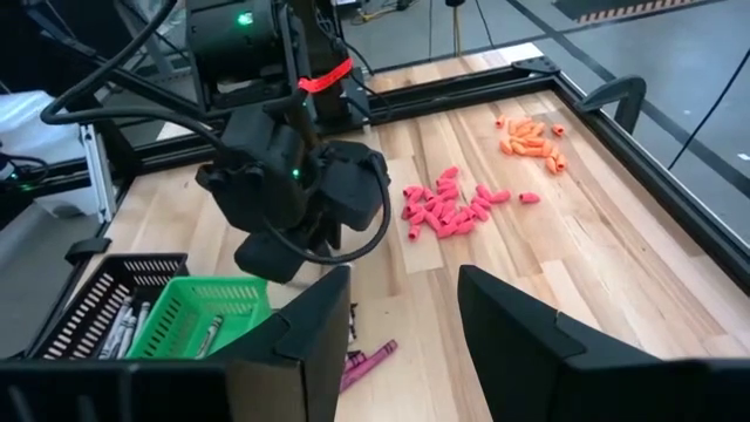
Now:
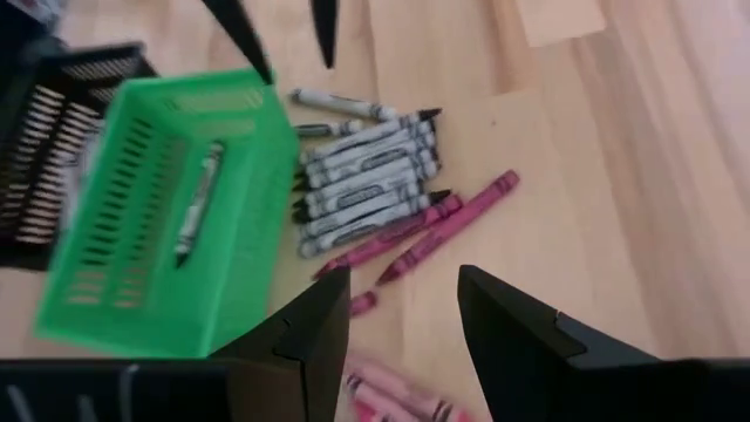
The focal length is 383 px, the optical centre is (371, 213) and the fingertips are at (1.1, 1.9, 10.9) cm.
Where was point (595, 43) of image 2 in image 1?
[438, 273]
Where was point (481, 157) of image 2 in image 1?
[377, 331]
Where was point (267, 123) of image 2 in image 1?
[260, 308]
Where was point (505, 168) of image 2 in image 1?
[390, 338]
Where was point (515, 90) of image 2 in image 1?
[398, 295]
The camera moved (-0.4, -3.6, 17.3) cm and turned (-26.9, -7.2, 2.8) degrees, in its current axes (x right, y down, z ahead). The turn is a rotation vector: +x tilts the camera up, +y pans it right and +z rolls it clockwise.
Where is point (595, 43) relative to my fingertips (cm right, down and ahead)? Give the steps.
Same point in image 1: (438, 273)
Lens distortion: small
Corrected for the turn = (438, 273) rotated by (26.9, 7.2, -2.8) degrees = (492, 82)
Shift in x = 492 - 595 = -103 px
Pixels from centre = 492 - 371 = 121 px
Depth = (focal length * move right - pixels from centre * move ahead) / shift = (383 * (-0.4) - 121 * 17.3) / (-103) = (-153.2 - 2093.3) / (-103) = -2246.5 / (-103) = 21.8 cm
Right of the camera: about 13.0 cm
Down from the camera: about -9.8 cm
Offset = (right, down, depth) - fingertips = (13.0, -9.8, 21.8) - (1.1, 1.9, 10.9) = (11.9, -11.7, 10.9) cm
If I closed now, would that point be between the fingertips? no
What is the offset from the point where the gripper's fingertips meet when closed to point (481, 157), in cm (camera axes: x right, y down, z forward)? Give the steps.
Same point in image 1: (377, 331)
Lens distortion: small
Corrected for the turn = (377, 331) rotated by (26.9, 7.2, -2.8) degrees = (427, 145)
Shift in x = 427 - 481 = -54 px
Pixels from centre = 427 - 371 = 56 px
Depth = (focal length * move right - pixels from centre * move ahead) / shift = (383 * (-0.4) - 56 * 17.3) / (-54) = (-153.2 - 968.8) / (-54) = -1122 / (-54) = 20.8 cm
Right of the camera = (x - centre x) * depth / focal length = (481 - 371) * 20.8 / 383 = 6.0 cm
Down from the camera = (y - centre y) * depth / focal length = (157 - 213) * 20.8 / 383 = -3.0 cm
Offset = (right, down, depth) - fingertips = (6.0, -3.0, 20.8) - (1.1, 1.9, 10.9) = (4.9, -4.9, 9.9) cm
If I closed now, would that point be between the fingertips? no
